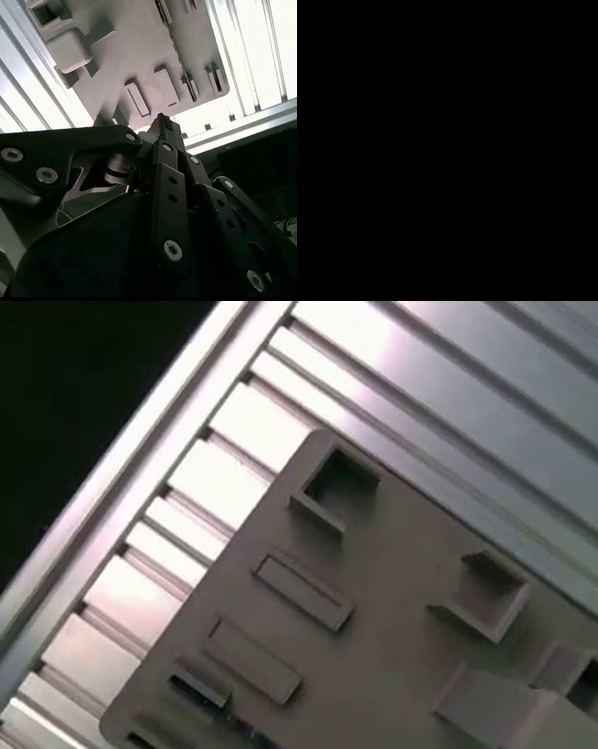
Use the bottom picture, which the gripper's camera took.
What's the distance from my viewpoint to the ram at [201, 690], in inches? 13.3 in
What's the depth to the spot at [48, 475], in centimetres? 118.5 cm
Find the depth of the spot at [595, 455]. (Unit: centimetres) 38.6 cm
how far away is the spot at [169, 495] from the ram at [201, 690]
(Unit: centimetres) 11.2 cm
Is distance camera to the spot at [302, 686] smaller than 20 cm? nope
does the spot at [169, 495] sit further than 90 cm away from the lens nope
